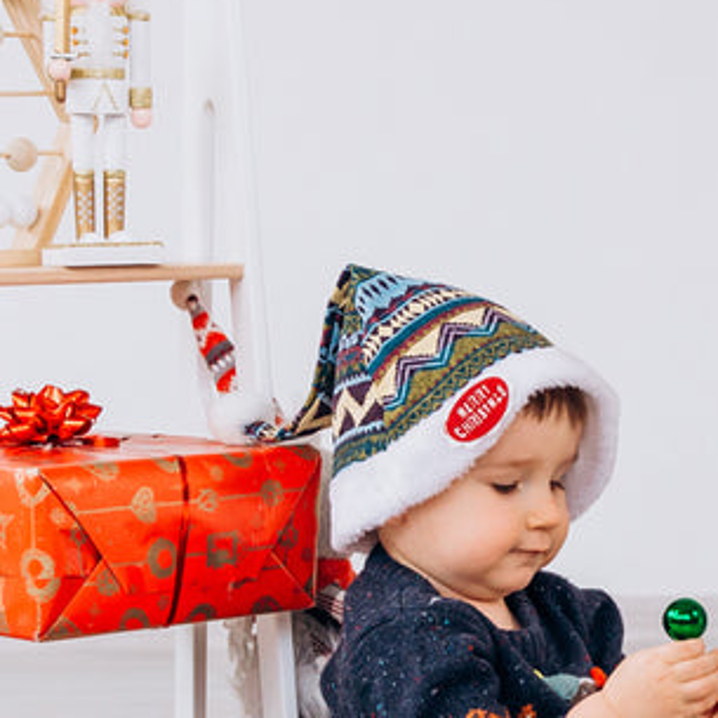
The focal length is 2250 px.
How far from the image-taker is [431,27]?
373 cm

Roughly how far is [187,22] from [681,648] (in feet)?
2.46

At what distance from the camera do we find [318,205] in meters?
3.72

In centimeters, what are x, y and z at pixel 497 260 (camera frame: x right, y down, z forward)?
(23, -16, 374)

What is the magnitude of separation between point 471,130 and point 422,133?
82 mm

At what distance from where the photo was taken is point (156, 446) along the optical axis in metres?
1.88

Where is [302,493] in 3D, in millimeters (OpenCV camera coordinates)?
(-46, 110, 1837)

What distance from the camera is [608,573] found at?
12.4 ft

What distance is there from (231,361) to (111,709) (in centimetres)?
145

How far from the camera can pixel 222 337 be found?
1.92 meters

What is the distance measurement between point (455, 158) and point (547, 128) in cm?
16

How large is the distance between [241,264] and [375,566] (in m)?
0.28

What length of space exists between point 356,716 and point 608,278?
83.3 inches

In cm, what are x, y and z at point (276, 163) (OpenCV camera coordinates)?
(-13, -32, 372)

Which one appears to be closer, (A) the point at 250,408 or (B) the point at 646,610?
(A) the point at 250,408

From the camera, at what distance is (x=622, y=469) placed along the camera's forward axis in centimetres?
376

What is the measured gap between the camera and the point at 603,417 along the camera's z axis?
5.89 ft

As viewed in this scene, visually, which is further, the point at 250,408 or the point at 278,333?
the point at 278,333

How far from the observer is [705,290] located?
375cm

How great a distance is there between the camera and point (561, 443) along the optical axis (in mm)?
1755
